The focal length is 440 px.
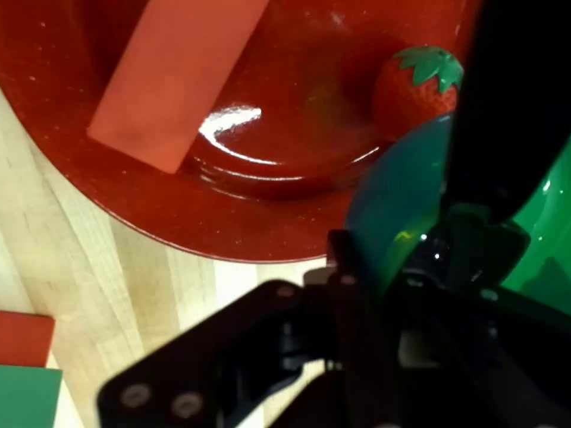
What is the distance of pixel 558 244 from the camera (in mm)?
177

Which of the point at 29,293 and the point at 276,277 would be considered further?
the point at 276,277

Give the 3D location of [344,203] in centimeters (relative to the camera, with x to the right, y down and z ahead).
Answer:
(3.4, -0.6, 25.2)

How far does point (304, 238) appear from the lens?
0.252 meters

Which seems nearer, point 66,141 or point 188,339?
point 188,339

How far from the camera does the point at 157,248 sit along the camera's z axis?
0.835 ft

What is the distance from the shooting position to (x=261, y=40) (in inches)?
8.13

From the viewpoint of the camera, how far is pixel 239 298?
115 mm

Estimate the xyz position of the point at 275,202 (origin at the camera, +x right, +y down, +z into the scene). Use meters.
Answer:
(-0.006, -0.007, 0.247)

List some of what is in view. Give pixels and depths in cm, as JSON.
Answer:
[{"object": "black spoon", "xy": [529, 107], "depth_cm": 8.2}]

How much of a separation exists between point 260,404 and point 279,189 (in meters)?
0.151

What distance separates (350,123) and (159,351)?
17.9cm

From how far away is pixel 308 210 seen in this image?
0.251 meters

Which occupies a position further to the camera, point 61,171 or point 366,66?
point 366,66

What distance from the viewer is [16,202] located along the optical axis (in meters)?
0.209

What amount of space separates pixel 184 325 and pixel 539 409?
0.248 meters

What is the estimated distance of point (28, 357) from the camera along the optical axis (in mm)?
225

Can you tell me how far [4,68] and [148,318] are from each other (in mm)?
172
